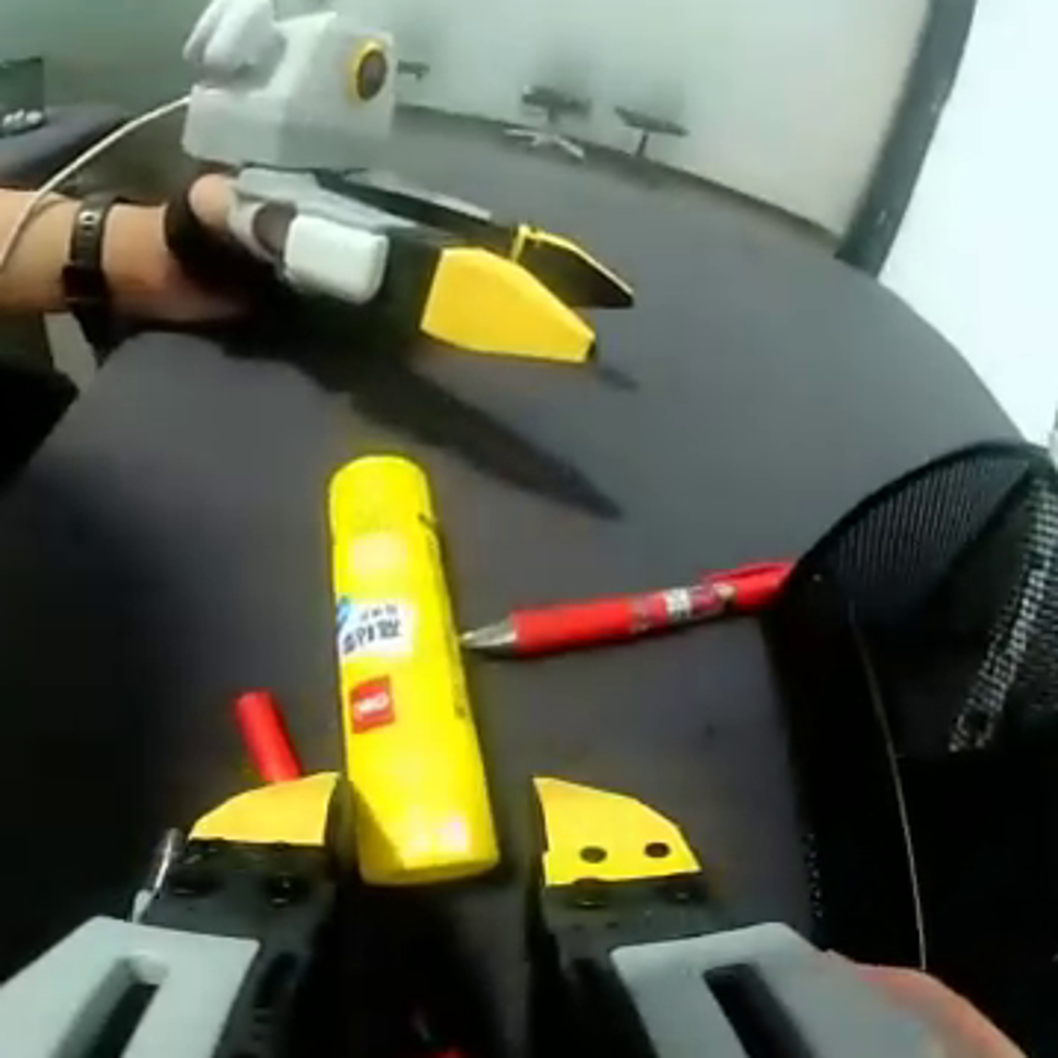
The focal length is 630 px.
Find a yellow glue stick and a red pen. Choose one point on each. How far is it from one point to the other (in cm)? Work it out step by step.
Yellow glue stick: pixel (417, 779), depth ~ 11.6 cm
Red pen: pixel (614, 617), depth ~ 17.5 cm
Difference in the image plane ~ 5.9 cm
Depth difference = 17.5 - 11.6 = 5.9 cm
Distance = sqrt(difference in the image plane**2 + depth difference**2) = sqrt(5.9**2 + 5.9**2) = 8.3 cm
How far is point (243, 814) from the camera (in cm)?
8.8
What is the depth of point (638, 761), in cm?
15.1
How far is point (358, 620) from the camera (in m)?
0.14
